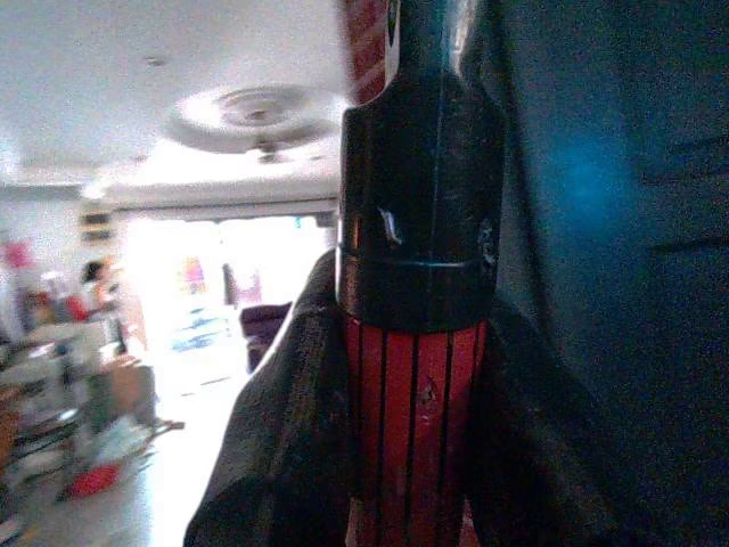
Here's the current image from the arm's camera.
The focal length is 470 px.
- depth to the spot at column 499, row 394: 6.4cm.
- distance camera to the spot at column 480, row 280: 6.4cm.
- depth at the spot at column 483, row 337: 6.8cm.
- 3D dist the spot at column 483, row 337 to the spot at column 452, row 448: 1.7cm.
- viewer distance to the spot at column 452, row 448: 6.9cm.
